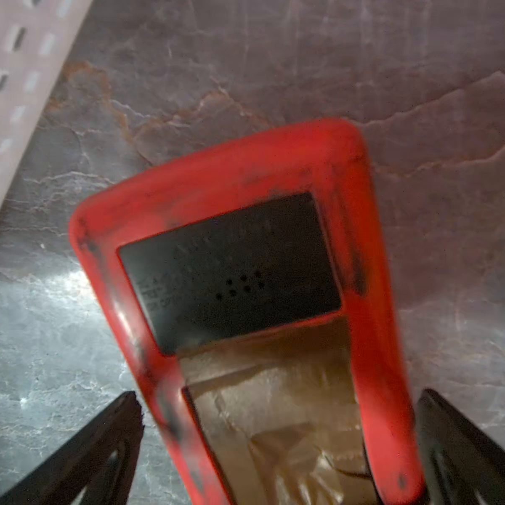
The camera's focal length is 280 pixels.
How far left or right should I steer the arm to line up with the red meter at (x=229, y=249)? left: 0.5 inches
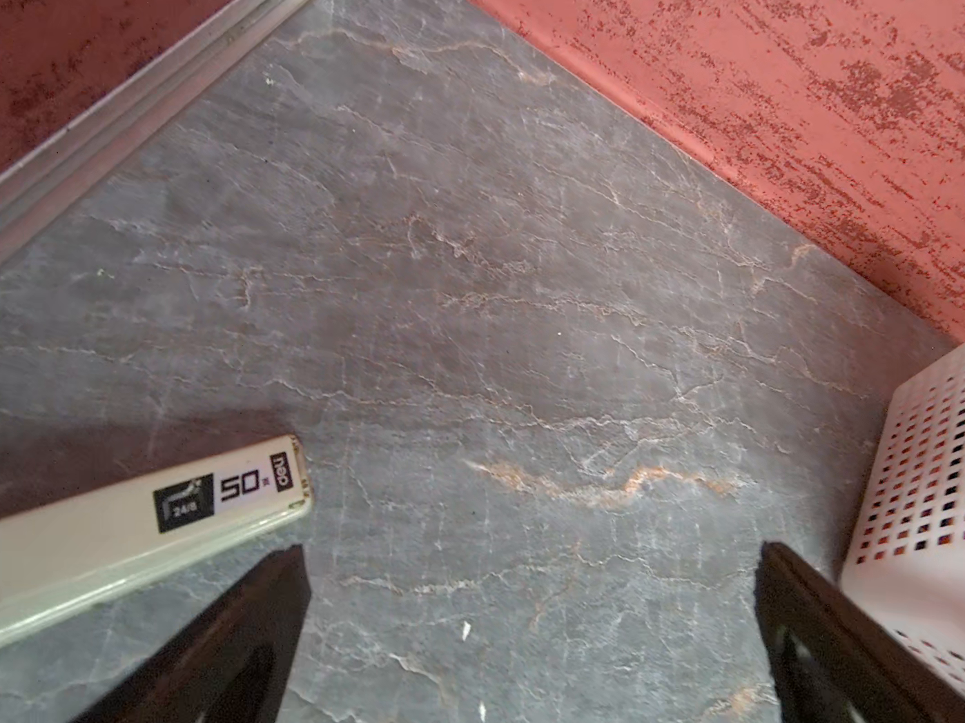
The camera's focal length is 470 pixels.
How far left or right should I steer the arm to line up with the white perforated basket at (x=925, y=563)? right: 8.0 inches
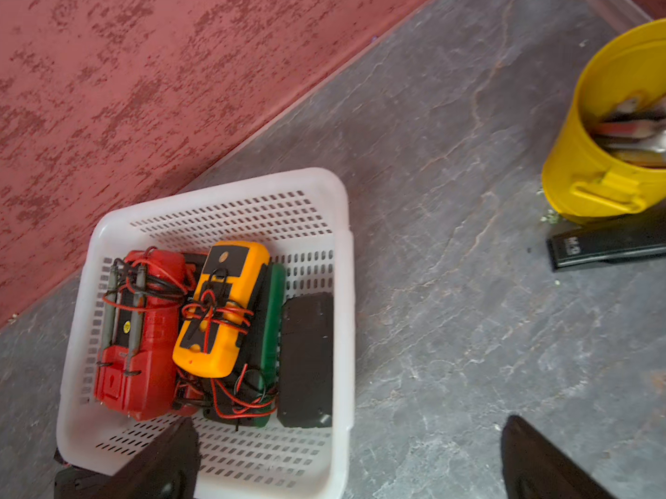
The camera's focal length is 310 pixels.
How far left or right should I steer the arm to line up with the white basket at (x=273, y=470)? left: 2.5 inches
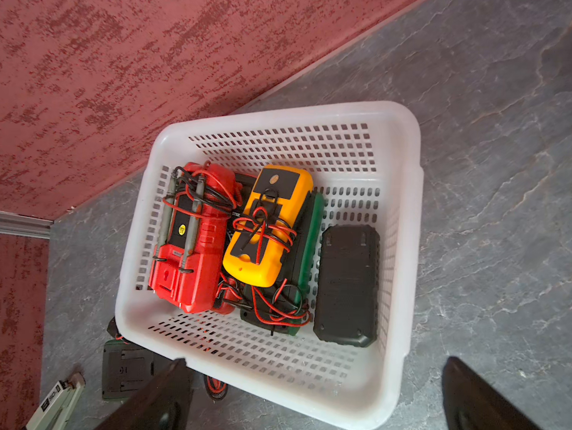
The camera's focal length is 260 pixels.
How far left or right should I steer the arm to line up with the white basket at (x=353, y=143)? right: 1.7 inches
